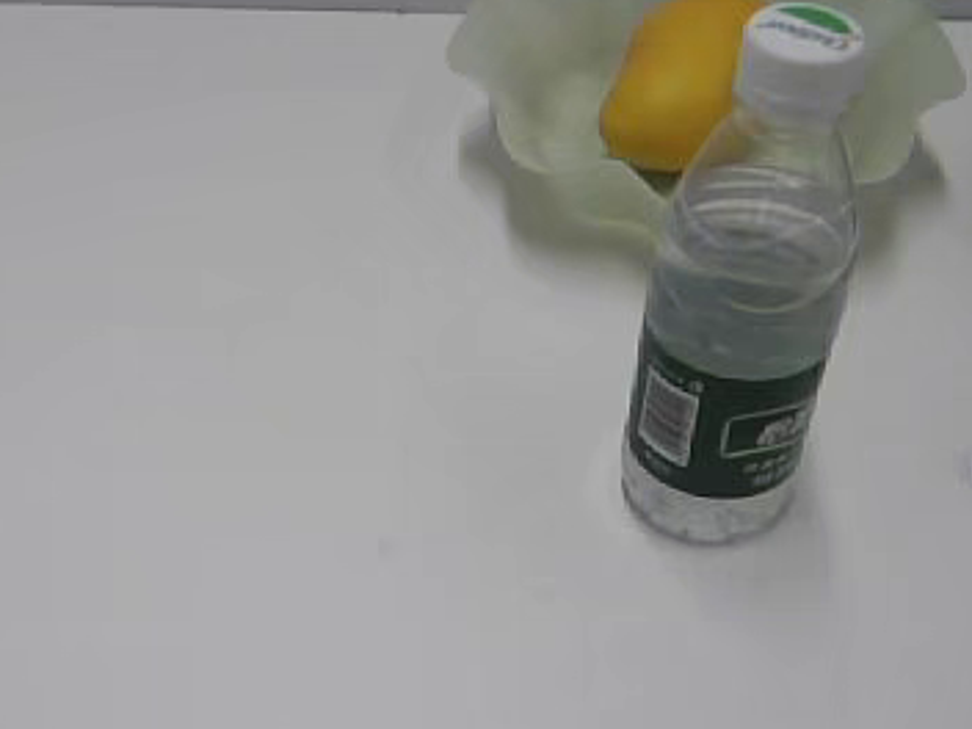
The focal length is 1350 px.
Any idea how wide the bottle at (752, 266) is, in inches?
It measures about 2 inches.

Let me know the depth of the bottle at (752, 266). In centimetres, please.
Around 38 centimetres.

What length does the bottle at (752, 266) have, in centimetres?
I make the bottle at (752, 266) about 17 centimetres.

